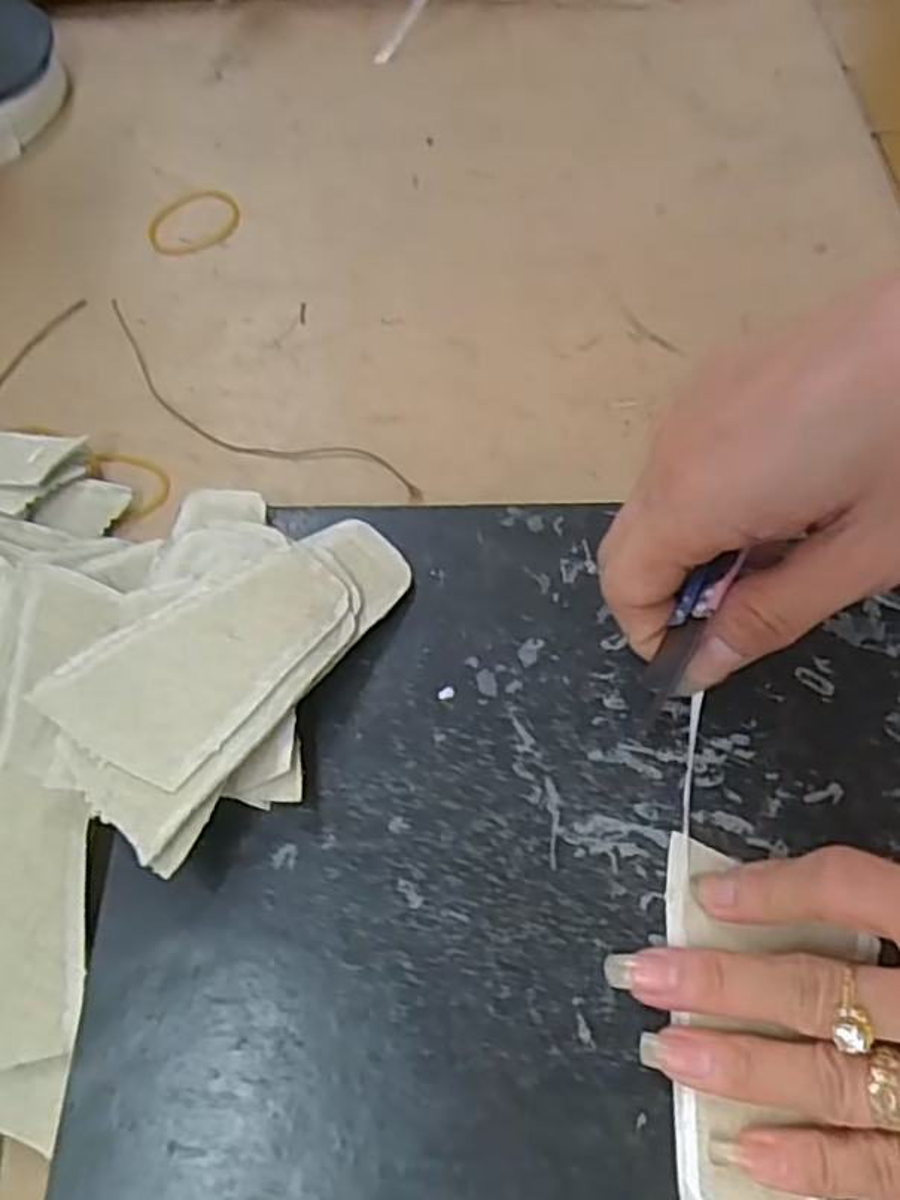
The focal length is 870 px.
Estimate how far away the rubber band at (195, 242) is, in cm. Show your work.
Opposite edges: (147, 238), (239, 207)
Actual span ≈ 4.6 cm
Apparent span = sqrt((239 - 147)^2 + (238 - 207)^2) = 97 px
Depth = focal length * actual span / apparent span = 870 * 4.6 / 97 = 41.3 cm
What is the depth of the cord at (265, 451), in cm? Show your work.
Opposite edges: (113, 313), (422, 497)
Actual span ≈ 14.6 cm
Apparent span = sqrt((422 - 113)^2 + (497 - 313)^2) = 360 px
Depth = focal length * actual span / apparent span = 870 * 14.6 / 360 = 35.3 cm
